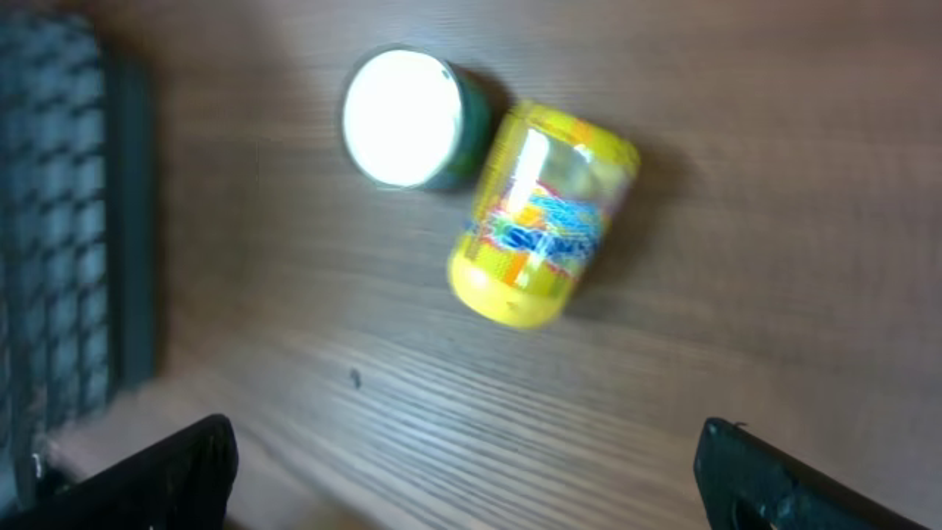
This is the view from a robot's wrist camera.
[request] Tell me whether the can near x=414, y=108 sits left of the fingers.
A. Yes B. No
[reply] A
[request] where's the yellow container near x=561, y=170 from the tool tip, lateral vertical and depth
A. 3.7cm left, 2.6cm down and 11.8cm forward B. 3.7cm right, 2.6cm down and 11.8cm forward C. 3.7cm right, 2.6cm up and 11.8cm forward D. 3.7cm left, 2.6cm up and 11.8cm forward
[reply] C
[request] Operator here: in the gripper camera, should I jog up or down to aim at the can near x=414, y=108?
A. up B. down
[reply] A
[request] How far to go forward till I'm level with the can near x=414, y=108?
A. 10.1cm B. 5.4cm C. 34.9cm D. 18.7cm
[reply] D
